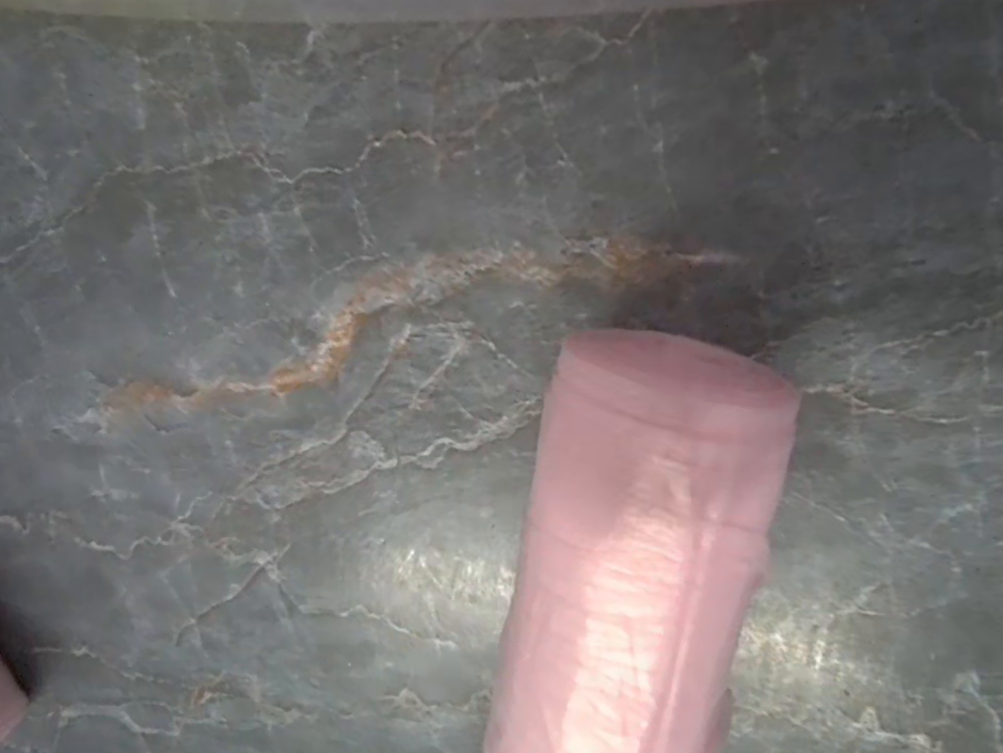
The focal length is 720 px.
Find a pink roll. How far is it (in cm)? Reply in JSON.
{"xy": [669, 421], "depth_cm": 12.2}
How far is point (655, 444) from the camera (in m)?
0.12
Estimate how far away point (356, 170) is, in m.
0.17
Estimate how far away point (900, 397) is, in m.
0.16
